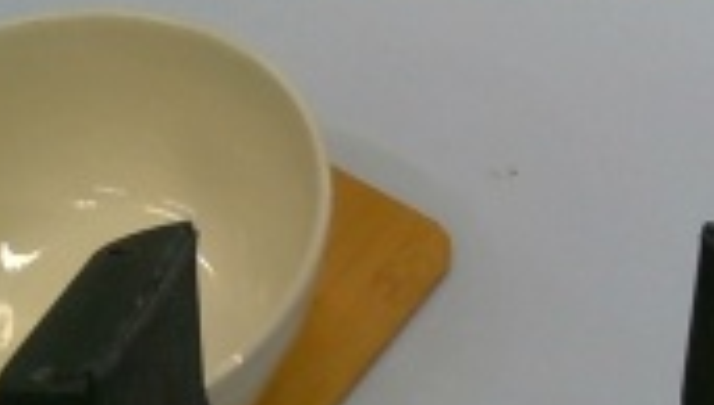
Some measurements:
depth to the spot at pixel x=678, y=177:
28.7 centimetres
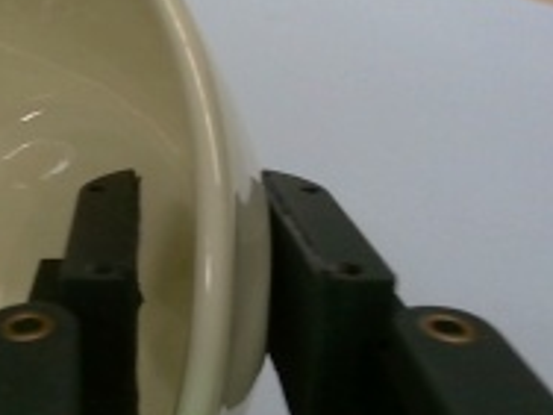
depth to the spot at pixel x=477, y=48:
35.7 centimetres
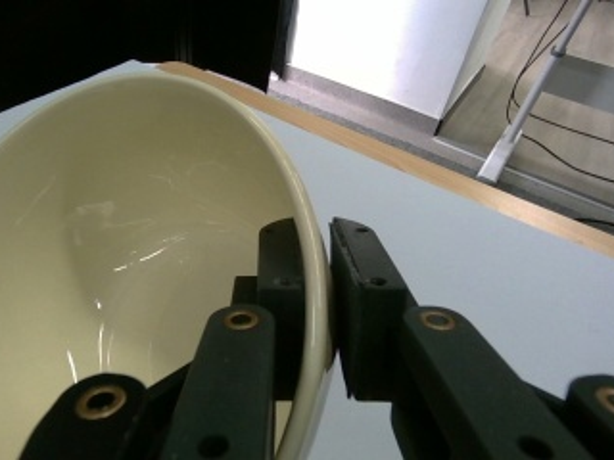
depth to the spot at pixel x=129, y=257:
17.4 centimetres
